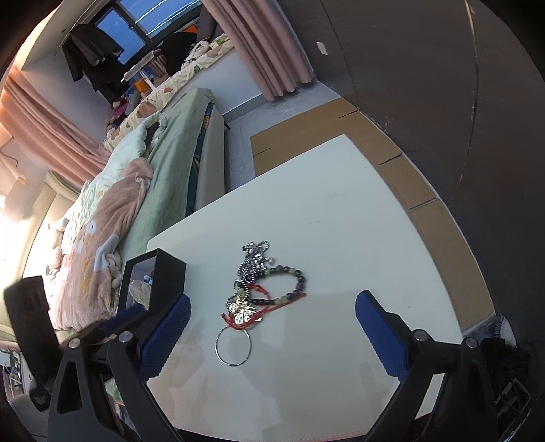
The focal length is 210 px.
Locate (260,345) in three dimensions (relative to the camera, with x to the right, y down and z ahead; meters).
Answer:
(-0.013, 0.122, 0.203)

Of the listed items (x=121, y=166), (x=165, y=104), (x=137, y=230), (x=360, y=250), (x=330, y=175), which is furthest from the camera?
(x=165, y=104)

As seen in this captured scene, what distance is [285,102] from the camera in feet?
4.52

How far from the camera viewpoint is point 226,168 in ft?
3.90

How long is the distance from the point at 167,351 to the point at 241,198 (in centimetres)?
27.8

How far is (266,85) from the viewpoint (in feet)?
4.16

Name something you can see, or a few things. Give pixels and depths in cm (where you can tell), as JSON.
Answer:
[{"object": "green-sheeted bed", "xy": [170, 164], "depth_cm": 63.3}, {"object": "bright metal chain", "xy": [253, 260]}, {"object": "window", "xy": [137, 28]}, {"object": "thin polished metal ring", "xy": [233, 346]}]

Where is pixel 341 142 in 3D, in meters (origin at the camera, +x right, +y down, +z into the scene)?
(0.105, -0.138, 0.284)

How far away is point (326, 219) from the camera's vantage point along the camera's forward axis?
240 millimetres

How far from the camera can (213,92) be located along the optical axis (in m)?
1.37

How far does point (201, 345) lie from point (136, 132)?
1019 millimetres

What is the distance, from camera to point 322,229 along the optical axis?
0.778ft

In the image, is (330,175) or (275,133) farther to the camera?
(275,133)

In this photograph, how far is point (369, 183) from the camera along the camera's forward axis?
231 millimetres

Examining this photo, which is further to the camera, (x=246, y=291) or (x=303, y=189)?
(x=303, y=189)

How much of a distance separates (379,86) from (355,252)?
2.692 feet

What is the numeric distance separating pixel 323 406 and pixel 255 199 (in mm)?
284

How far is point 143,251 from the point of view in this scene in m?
0.42
